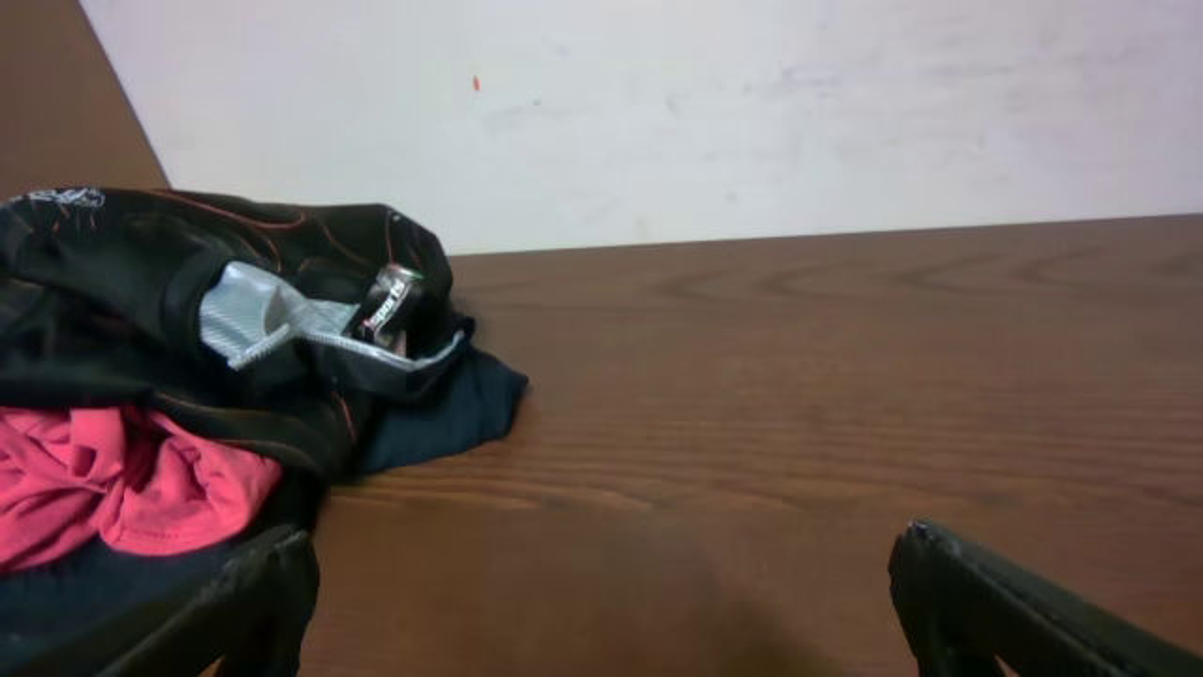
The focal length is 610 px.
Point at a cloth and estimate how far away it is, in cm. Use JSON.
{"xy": [461, 420], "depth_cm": 37.2}
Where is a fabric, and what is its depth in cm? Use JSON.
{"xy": [102, 346], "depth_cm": 27.3}
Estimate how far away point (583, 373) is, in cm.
43.8
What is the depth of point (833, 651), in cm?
24.7
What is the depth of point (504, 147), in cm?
58.5
